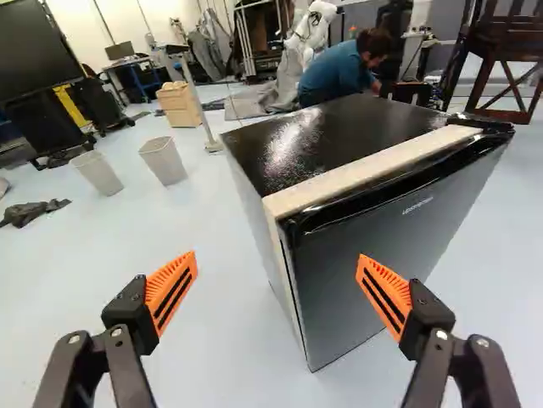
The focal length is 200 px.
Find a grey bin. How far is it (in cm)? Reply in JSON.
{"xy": [159, 153], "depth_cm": 172.7}
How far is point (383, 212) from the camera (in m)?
0.298
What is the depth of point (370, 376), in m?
0.709
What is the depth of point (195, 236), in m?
1.367
